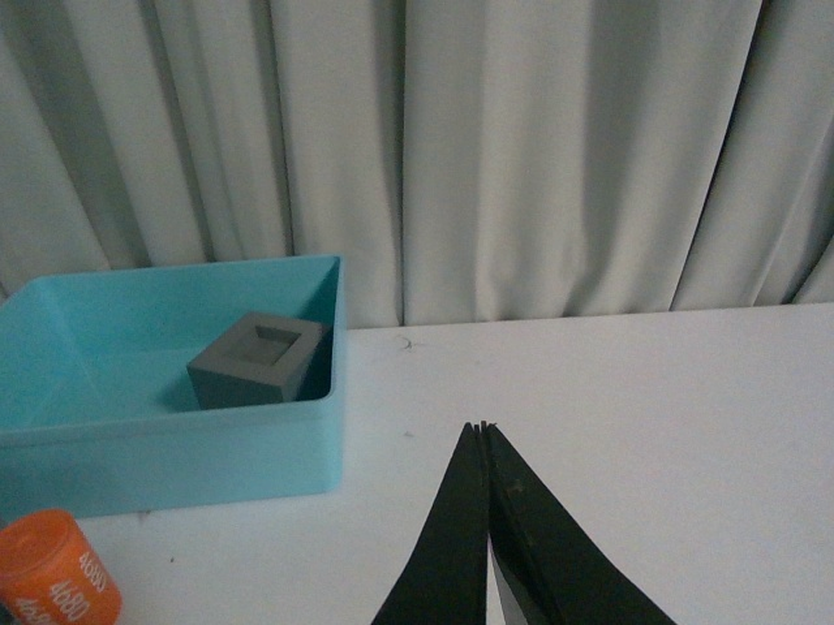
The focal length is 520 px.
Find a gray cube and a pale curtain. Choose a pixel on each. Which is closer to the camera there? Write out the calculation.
Gray cube: at (256, 363), depth ≈ 42.0 cm
Pale curtain: at (521, 145), depth ≈ 50.5 cm
Compare the depths: 42.0 < 50.5
Answer: gray cube
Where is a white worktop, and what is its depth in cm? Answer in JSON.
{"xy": [627, 391], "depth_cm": 51.1}
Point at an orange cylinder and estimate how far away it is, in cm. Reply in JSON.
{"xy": [52, 572], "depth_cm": 28.2}
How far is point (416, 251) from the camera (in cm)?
55.6
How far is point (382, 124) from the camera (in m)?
0.490
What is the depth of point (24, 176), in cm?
48.6
